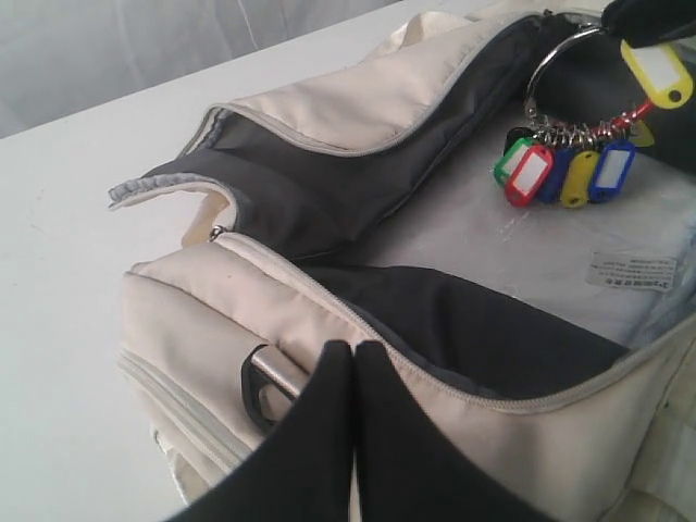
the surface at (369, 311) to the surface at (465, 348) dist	5.0 centimetres
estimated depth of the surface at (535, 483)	20.9 centimetres
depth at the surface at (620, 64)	41.8 centimetres
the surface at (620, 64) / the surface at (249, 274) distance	33.9 centimetres
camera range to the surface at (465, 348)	25.8 centimetres
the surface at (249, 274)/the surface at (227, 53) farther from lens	The surface at (227, 53)
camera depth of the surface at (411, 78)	42.0 centimetres
